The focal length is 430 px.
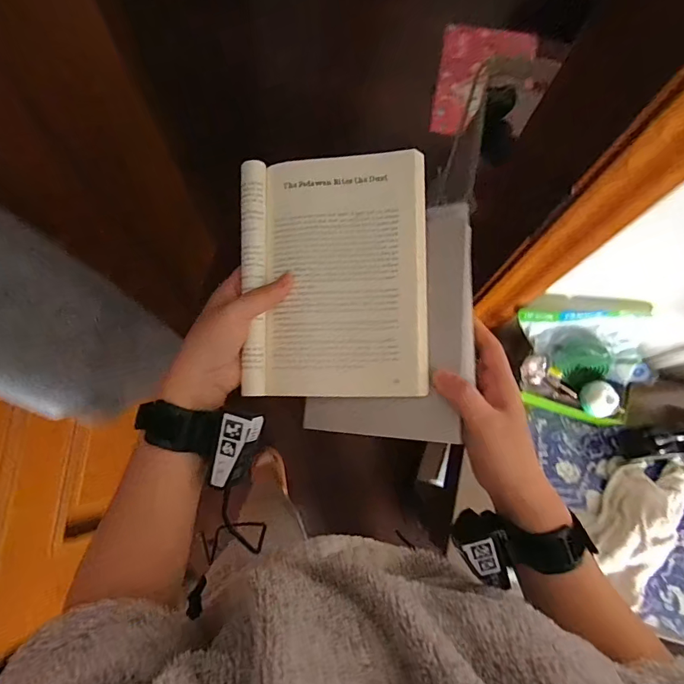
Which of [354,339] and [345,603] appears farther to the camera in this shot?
[354,339]

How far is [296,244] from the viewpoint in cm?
38.1

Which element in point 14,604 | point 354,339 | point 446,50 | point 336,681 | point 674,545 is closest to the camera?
point 336,681

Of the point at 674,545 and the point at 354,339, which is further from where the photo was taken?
the point at 674,545

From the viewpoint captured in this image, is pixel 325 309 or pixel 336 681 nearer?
pixel 336 681

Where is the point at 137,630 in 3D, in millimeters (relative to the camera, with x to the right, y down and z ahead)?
(-134, 187, 262)

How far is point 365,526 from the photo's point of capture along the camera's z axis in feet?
4.630

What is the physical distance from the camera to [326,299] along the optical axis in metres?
0.370

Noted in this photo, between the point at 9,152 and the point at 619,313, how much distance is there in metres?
0.977

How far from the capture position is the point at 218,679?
0.681ft

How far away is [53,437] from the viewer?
695mm

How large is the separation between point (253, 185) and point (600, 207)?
38.9 cm

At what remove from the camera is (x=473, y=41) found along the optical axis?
5.727 ft

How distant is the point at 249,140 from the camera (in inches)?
96.97

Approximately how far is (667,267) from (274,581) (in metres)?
1.031

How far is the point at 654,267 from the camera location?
97.0cm

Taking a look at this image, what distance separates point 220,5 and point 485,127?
164.2 cm

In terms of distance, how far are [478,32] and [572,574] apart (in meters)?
1.987

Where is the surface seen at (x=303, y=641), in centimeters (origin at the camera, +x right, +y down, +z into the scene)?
(-2.1, 15.6, 21.7)

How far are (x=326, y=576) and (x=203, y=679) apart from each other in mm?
109

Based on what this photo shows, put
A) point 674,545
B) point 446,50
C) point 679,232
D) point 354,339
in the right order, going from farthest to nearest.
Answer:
point 446,50, point 679,232, point 674,545, point 354,339

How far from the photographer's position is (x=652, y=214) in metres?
0.938

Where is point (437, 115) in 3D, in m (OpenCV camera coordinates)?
(0.364, -0.895, 1.752)
